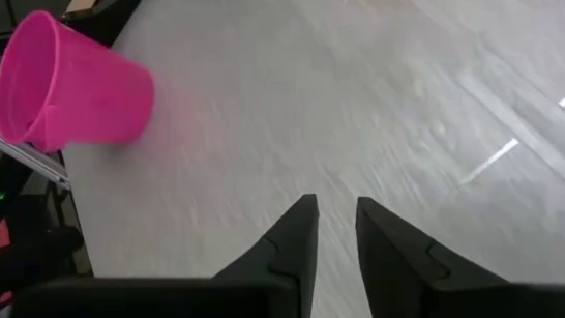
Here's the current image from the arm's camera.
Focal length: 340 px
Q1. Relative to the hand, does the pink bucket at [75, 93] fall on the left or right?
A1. Left for the pink bucket at [75, 93].

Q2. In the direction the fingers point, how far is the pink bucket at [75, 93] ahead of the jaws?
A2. 234 mm along the approach axis.

